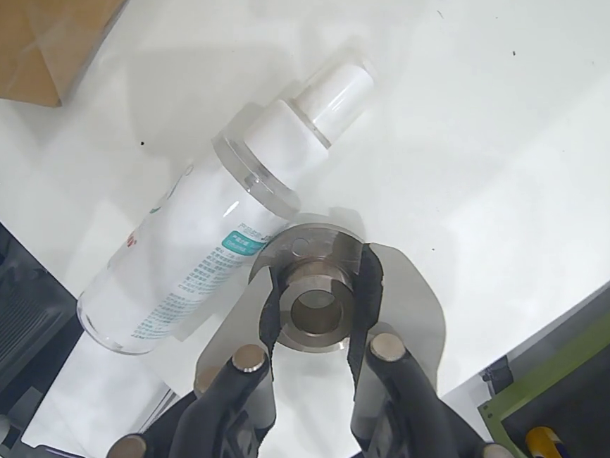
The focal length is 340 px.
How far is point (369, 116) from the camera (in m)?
0.131
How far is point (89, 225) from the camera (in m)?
0.162
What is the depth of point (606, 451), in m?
0.678
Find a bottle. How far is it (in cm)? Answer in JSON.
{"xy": [232, 201], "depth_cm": 11.9}
